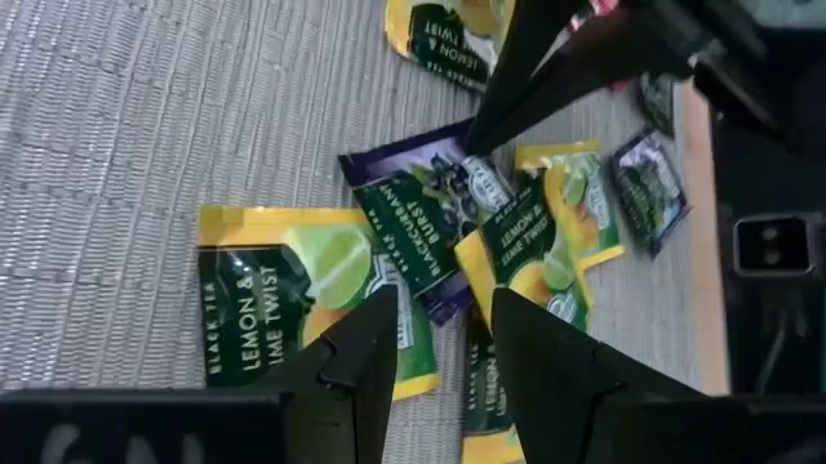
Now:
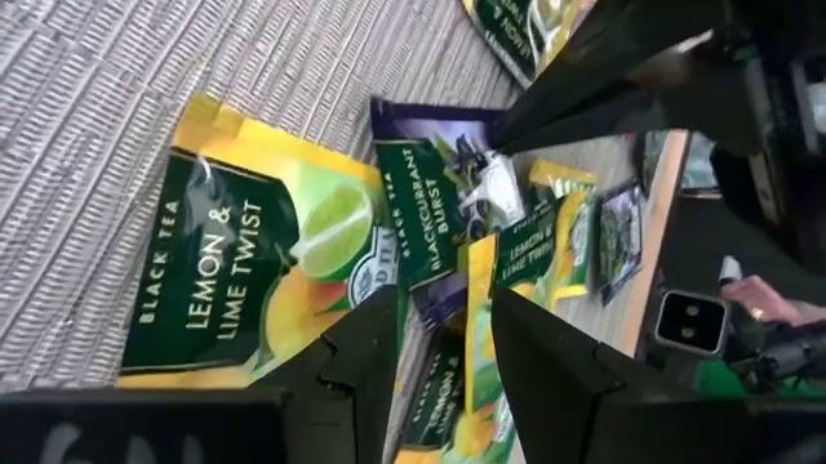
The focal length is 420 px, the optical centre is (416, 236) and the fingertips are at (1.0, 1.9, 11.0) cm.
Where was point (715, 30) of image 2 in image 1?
out of view
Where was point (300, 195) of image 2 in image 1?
[302, 250]
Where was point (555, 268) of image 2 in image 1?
[567, 240]
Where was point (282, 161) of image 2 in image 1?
[281, 230]
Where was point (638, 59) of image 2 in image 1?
[550, 36]
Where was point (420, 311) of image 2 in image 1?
[433, 312]
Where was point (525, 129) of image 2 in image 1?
[489, 127]
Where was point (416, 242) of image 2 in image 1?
[411, 257]
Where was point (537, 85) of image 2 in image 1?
[490, 84]
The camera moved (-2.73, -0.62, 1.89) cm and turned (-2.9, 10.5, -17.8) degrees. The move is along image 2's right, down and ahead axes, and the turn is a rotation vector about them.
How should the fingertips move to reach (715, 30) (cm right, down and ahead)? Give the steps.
Match in image 1: out of view, so can't triangulate
Depth by eye ≈ 12.1 cm
Right of the camera ≈ 8.8 cm
Down from the camera ≈ -6.0 cm
From the fingertips = (right, down, depth) − fingertips = (8.8, -6.0, 12.1) − (1.0, 1.9, 11.0) = (7.8, -7.9, 1.1) cm
Would the fingertips close on that exact spot? no
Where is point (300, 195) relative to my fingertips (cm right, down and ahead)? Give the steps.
Match in image 1: (302, 250)
Lens distortion: small
Corrected for the turn = (302, 250) rotated by (2.9, -10.5, 17.8) degrees = (220, 179)
Shift in x = 220 − 300 = -80 px
Pixels from centre = 220 − 416 = -196 px
Depth = (focal length × move right − pixels from centre × move ahead) ÷ shift = (420 × (-2.73) − (-196) × 1.89) ÷ (-80) = (-1146.6 − (-370.44)) ÷ (-80) = -776.16 ÷ (-80) = 9.7 cm
Right of the camera = (x − centre x) × depth ÷ focal length = (300 − 416) × 9.7 ÷ 420 = -2.7 cm
Down from the camera = (y − centre y) × depth ÷ focal length = (195 − 236) × 9.7 ÷ 420 = -0.9 cm
From the fingertips = (right, down, depth) − fingertips = (-2.7, -0.9, 9.7) − (1.0, 1.9, 11.0) = (-3.7, -2.8, -1.3) cm
Would the fingertips close on that exact spot? no
